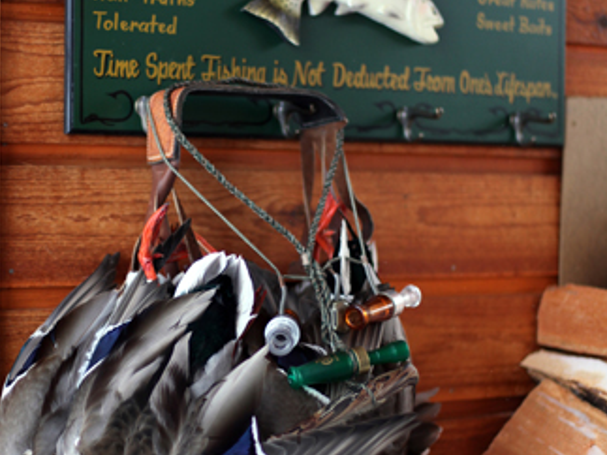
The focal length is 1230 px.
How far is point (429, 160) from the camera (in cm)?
153.0
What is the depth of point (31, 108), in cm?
135.3
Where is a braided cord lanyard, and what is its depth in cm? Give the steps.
Location: (277, 224)
Endpoints: (168, 93), (342, 346)
Apparent span = sqrt((342 - 168)^2 + (346 - 93)^2) = 307 px
Real span ≈ 30.7 cm
Depth = focal length * real span / apparent span = 1230 * 30.7 / 307 = 123.0 cm
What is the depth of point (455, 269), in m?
1.543
